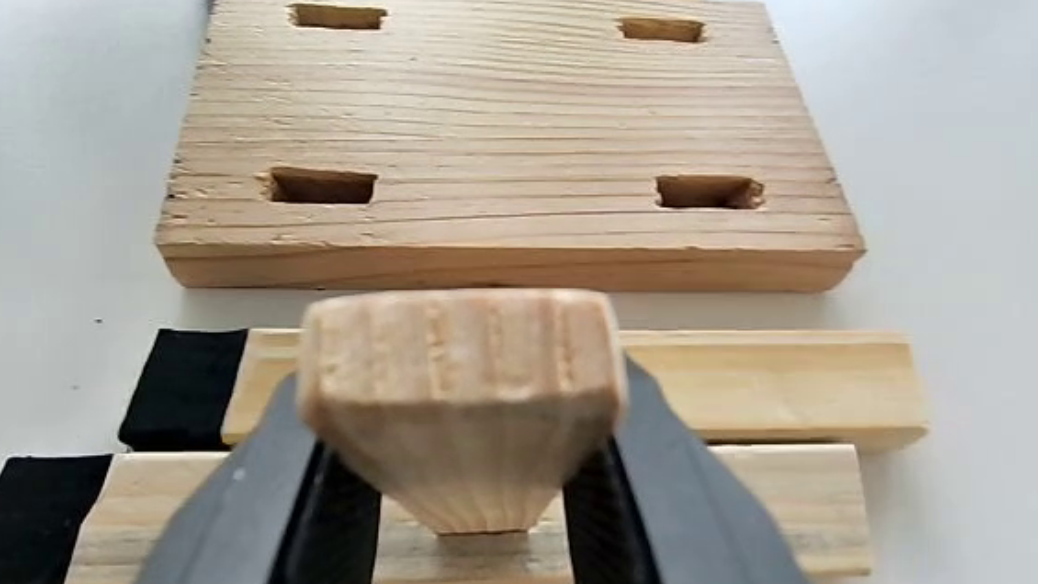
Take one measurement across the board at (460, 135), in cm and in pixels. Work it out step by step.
Real size ≈ 21.6 cm
Endpoints: (182, 132), (817, 141)
Apparent size = √((817 − 182)² + (141 − 132)²) = 635 px
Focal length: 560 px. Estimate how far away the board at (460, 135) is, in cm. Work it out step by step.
Distance from the camera = focal length × real size ÷ apparent size = 560 × 21.6 ÷ 635 = 19.0 cm
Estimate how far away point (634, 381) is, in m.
0.077
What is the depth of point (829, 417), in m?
0.152
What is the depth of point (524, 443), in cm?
6.9
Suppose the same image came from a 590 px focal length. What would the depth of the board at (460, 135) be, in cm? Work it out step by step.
Distance from the camera = focal length × real size ÷ apparent size = 590 × 21.6 ÷ 635 = 20.1 cm
